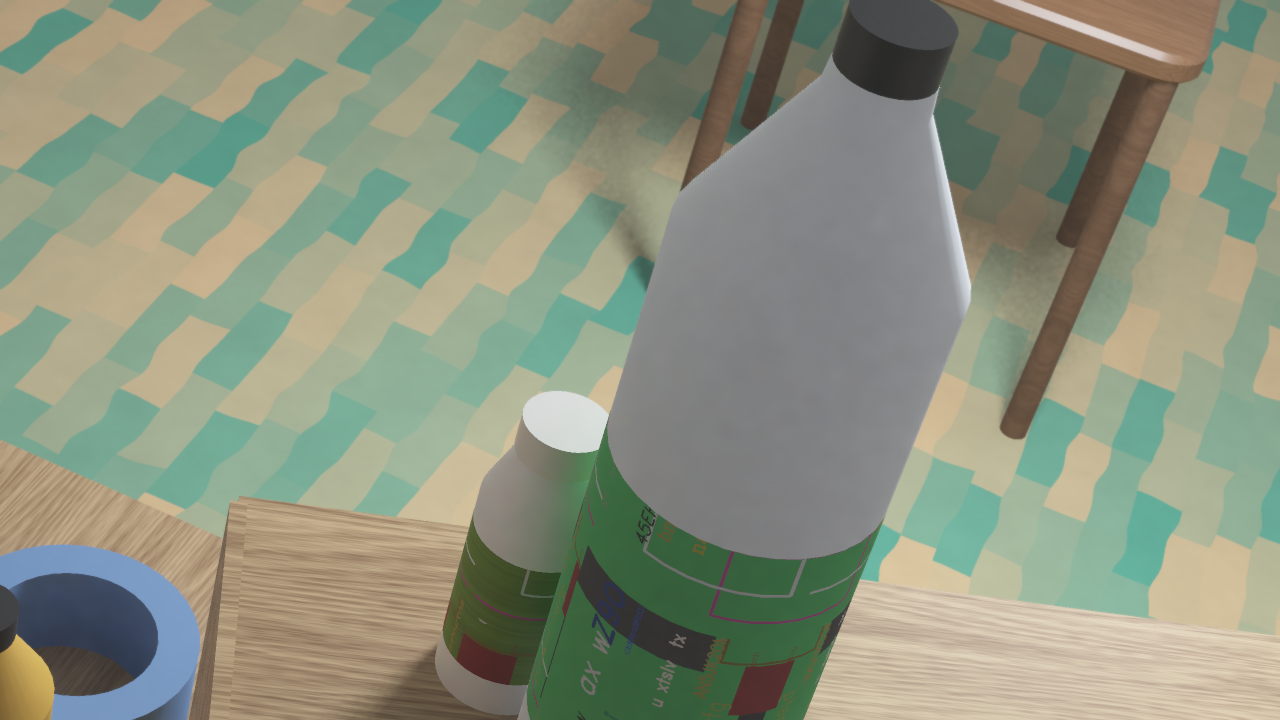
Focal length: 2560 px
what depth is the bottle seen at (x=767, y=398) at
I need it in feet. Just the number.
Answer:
2.3
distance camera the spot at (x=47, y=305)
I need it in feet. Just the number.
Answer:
7.8
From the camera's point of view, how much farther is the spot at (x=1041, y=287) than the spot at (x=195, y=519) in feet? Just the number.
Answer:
1.9
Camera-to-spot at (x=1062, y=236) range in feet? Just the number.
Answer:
9.4
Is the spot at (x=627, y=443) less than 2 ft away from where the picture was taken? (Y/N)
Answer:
N
